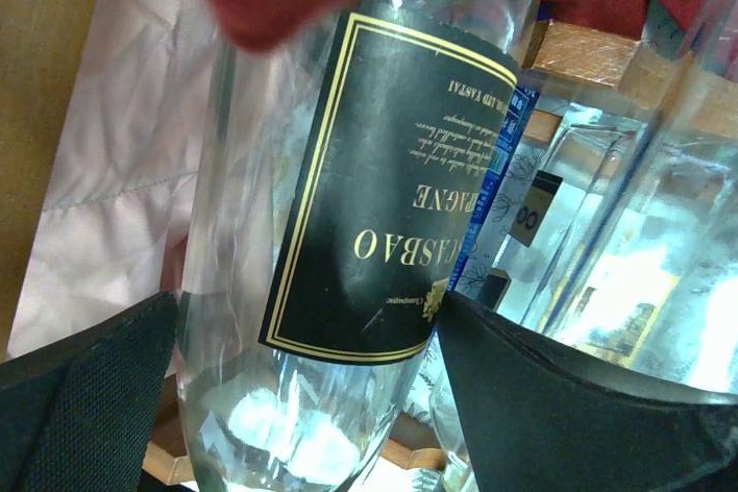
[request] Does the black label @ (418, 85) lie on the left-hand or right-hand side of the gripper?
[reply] Right
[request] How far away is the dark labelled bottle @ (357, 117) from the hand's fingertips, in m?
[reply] About 0.07m
